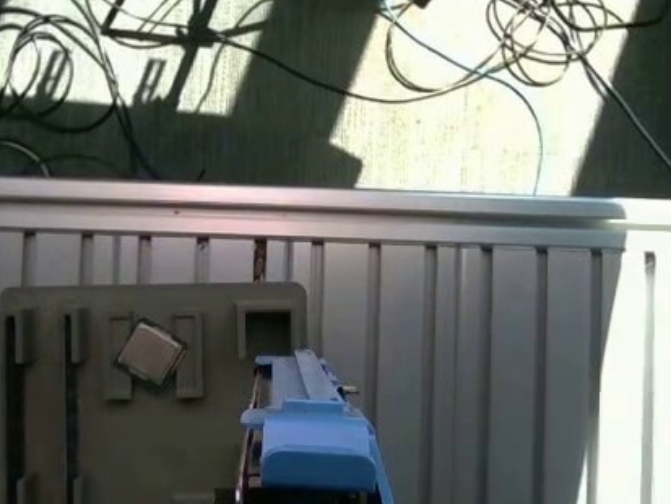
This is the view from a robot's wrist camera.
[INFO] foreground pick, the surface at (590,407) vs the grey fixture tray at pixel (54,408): The grey fixture tray at pixel (54,408)
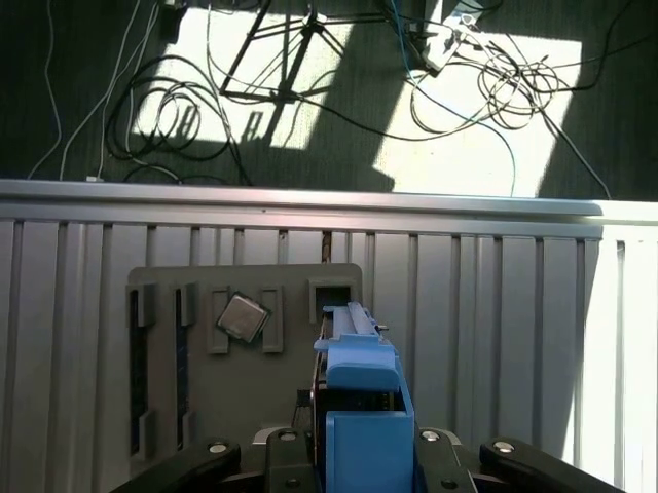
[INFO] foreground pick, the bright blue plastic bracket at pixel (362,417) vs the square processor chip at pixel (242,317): The bright blue plastic bracket
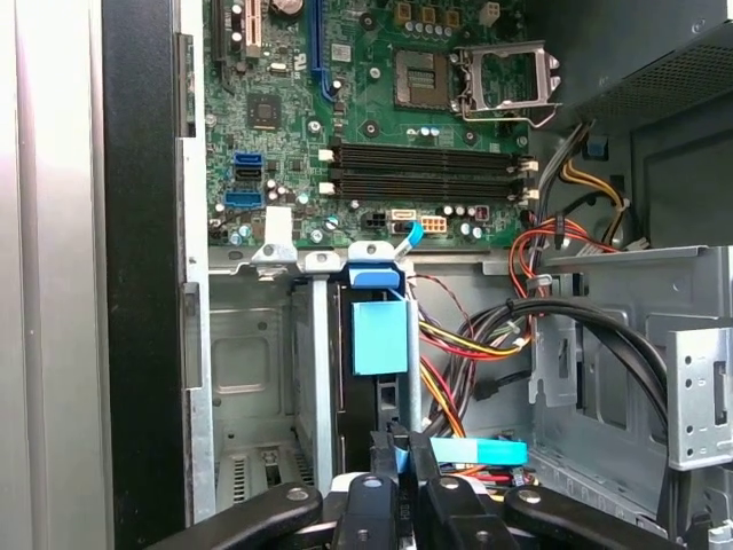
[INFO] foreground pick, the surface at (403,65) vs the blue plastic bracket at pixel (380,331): The blue plastic bracket at pixel (380,331)
